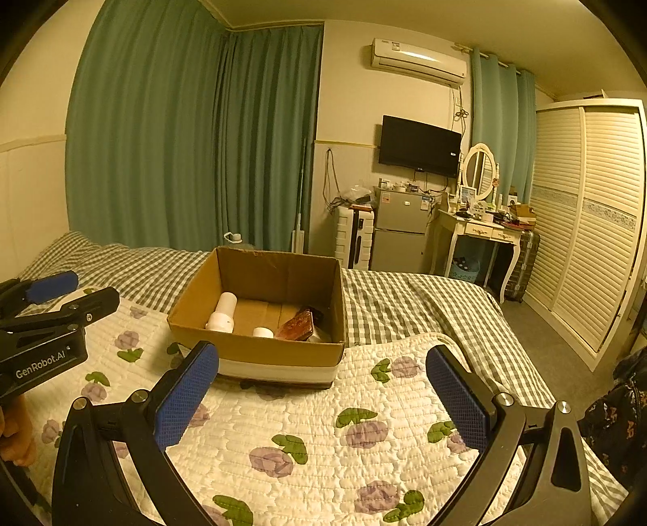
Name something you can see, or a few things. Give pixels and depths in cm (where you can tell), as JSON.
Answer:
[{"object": "small white cylinder", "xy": [262, 333]}, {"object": "reddish-brown block", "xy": [297, 325], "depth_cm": 36.5}, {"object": "white floral quilt", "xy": [306, 436], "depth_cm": 25.1}]

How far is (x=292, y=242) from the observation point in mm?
2346

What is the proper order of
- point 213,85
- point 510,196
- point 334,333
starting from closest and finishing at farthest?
point 334,333 < point 213,85 < point 510,196

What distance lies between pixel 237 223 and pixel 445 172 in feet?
6.574

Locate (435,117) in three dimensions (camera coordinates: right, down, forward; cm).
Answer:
(100.8, -138.8, 176.7)

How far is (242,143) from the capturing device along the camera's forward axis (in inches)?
79.15

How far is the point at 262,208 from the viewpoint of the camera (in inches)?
89.06

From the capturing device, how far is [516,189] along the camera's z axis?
185.1 cm

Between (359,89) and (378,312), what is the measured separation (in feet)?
6.972

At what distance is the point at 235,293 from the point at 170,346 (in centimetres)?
16.2

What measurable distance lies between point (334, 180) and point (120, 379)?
2104mm

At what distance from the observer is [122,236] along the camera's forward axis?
1.068 m

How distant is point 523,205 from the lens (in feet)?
5.497

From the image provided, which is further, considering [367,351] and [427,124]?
[427,124]

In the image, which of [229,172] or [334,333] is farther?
[229,172]

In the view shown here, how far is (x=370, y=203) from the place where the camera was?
179.5cm

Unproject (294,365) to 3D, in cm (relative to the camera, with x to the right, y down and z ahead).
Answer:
(-3.4, 11.5, 28.9)

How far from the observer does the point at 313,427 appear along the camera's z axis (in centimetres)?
26.2
